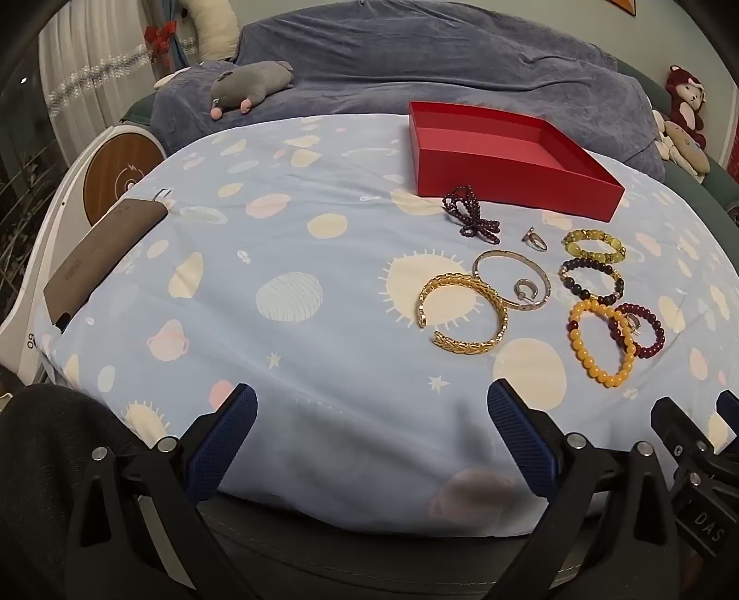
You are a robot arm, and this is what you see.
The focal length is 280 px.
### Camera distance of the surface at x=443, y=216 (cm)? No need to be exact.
24 centimetres

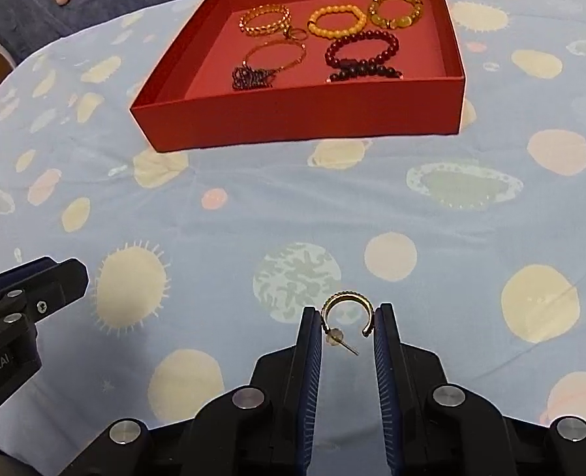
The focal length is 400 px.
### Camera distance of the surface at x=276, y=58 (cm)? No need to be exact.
36 centimetres

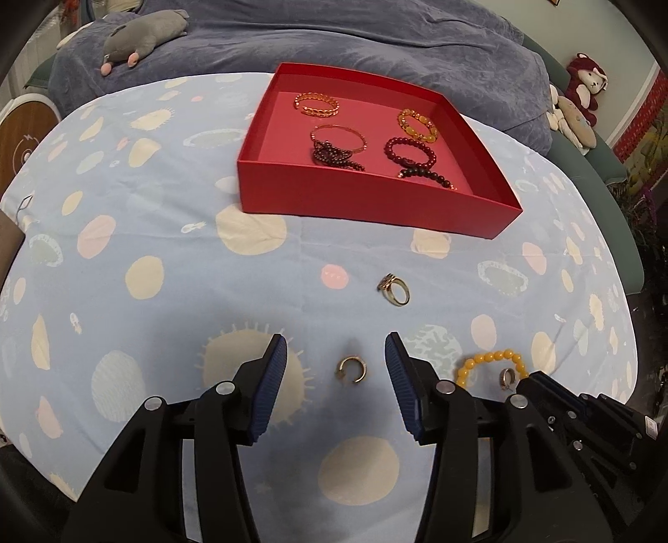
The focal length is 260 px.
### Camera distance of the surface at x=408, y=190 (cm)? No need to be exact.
17 centimetres

